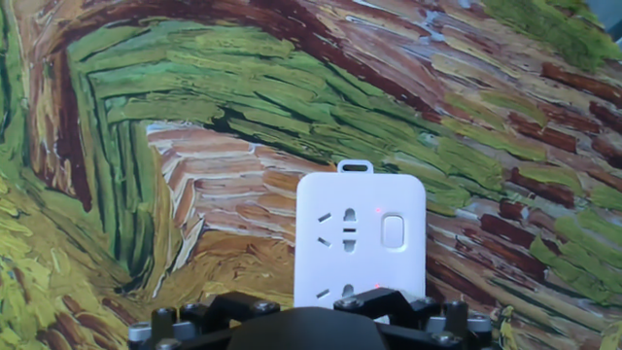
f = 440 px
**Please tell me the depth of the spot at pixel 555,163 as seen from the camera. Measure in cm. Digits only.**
28.3

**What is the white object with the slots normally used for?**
It is a power strip, used to plug several electrical devices into one power source.

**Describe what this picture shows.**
A white power strip with sockets and a switch lies on a surface printed with thick, colourful brushstrokes in green, brown and yellow, with a black gripper at the bottom of the view.

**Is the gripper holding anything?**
No, the gripper does not appear to be holding anything.

